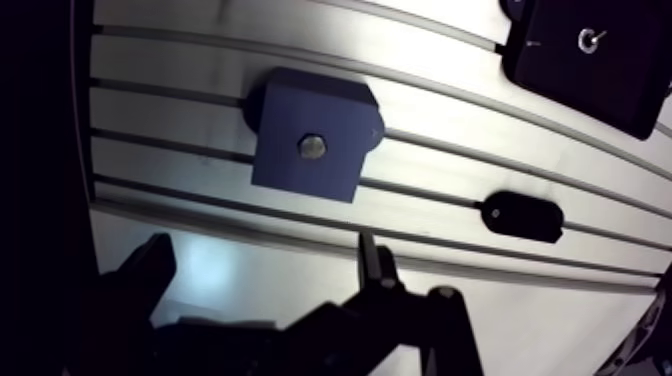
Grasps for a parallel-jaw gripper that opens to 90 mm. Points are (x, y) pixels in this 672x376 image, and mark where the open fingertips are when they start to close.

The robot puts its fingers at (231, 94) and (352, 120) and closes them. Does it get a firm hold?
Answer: No

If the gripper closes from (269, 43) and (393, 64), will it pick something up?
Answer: No

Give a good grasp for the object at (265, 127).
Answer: [[253, 120], [372, 144]]

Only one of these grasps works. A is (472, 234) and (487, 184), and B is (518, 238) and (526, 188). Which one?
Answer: B

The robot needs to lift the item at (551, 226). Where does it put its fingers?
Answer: [[526, 241], [544, 187]]

